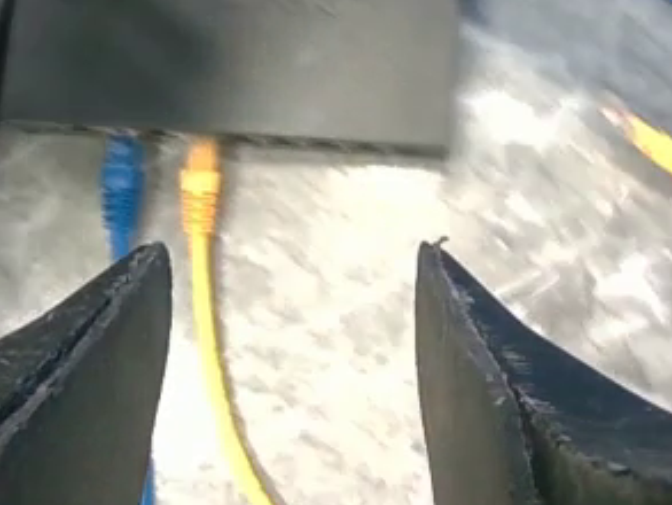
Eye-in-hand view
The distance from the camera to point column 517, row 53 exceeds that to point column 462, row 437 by 23 centimetres.
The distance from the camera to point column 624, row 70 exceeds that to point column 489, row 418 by 24 centimetres.
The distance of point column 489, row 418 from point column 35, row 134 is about 29 centimetres.
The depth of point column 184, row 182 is 31 centimetres.
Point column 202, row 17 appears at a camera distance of 31 centimetres.
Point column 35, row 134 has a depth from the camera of 34 centimetres.
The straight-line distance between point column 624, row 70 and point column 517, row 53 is 4 centimetres.
